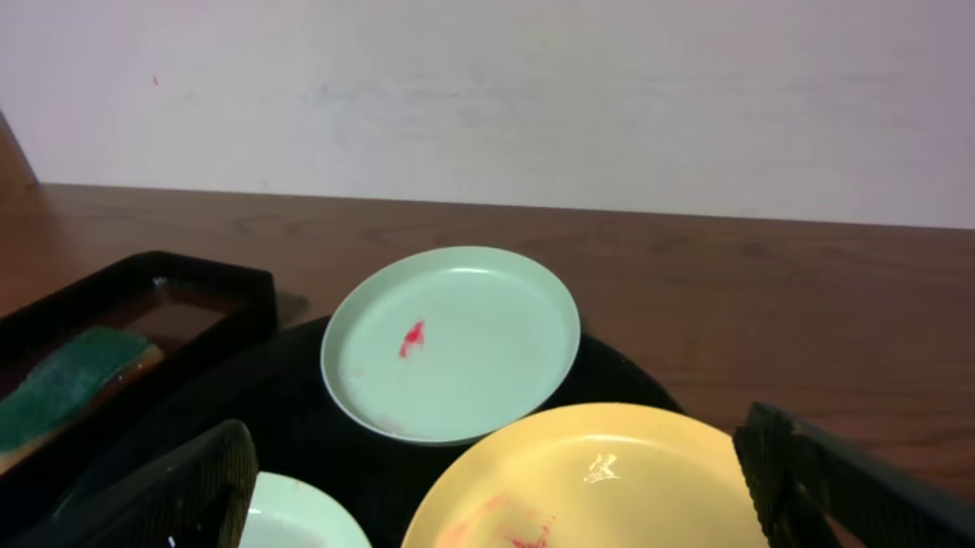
Prompt: What's the distance from the claw tips to the red-smeared yellow plate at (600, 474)?
Response: About 200 millimetres from the red-smeared yellow plate.

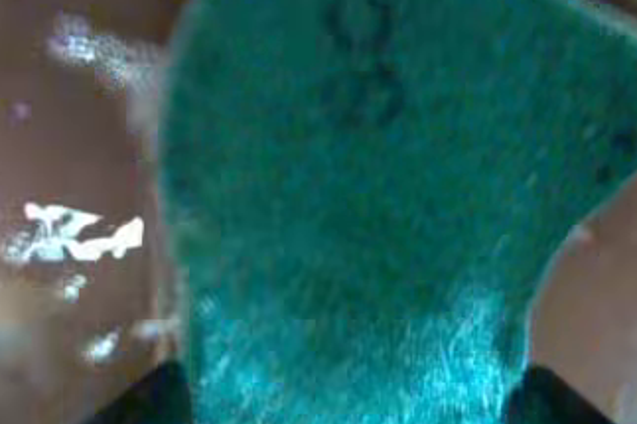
Prompt: What's the distance from the claw tips to the green sponge?
Response: About 47 millimetres from the green sponge.

